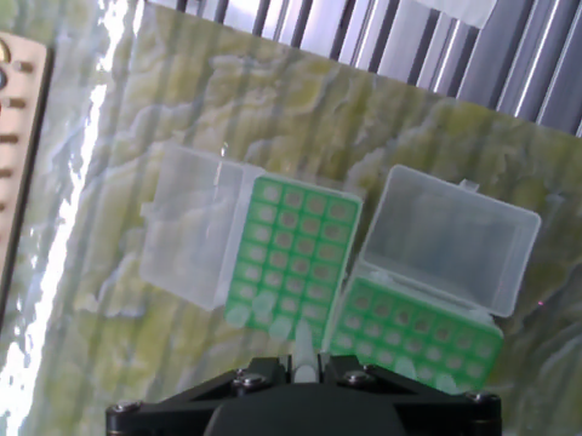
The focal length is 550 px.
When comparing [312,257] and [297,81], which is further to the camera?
[297,81]

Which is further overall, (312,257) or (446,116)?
(446,116)

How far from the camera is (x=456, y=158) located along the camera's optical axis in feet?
1.726

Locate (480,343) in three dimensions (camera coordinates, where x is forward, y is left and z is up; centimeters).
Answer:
(41.8, -14.6, -9.7)

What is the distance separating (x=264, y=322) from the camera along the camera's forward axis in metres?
0.437

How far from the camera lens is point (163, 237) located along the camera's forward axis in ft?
1.907

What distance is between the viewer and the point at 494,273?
1.750 feet

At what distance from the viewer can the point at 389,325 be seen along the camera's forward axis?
16.72 inches

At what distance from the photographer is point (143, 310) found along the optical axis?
1.966 ft

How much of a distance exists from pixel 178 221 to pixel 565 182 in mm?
386

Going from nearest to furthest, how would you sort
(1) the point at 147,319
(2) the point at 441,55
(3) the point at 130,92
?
(2) the point at 441,55 → (3) the point at 130,92 → (1) the point at 147,319

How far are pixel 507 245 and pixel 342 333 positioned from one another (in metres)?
0.206

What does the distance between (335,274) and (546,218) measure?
0.780 ft

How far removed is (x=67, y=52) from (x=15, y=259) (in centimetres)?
23.0

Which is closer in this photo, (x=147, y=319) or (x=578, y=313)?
(x=578, y=313)

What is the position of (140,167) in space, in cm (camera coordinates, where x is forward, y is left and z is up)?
(57.5, 15.6, 5.2)

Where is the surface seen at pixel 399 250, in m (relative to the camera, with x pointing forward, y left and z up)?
(0.546, -0.109, -0.032)

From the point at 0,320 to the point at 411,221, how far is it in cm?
46.3

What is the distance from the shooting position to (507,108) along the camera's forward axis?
0.516 meters

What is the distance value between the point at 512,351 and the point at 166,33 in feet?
1.544

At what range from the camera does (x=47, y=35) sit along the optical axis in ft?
1.862

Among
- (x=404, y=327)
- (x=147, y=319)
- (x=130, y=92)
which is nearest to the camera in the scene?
(x=404, y=327)

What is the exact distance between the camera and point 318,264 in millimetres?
426
